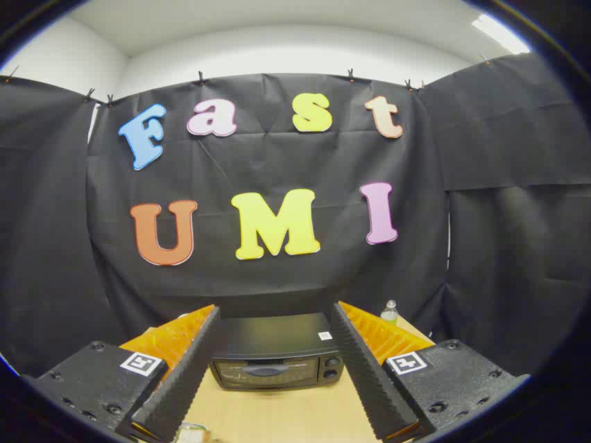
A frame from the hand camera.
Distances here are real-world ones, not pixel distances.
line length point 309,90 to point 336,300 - 114.1 centimeters
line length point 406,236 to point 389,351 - 101.8 centimeters
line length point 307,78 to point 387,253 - 106.1 centimeters
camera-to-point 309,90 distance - 91.9 centimeters
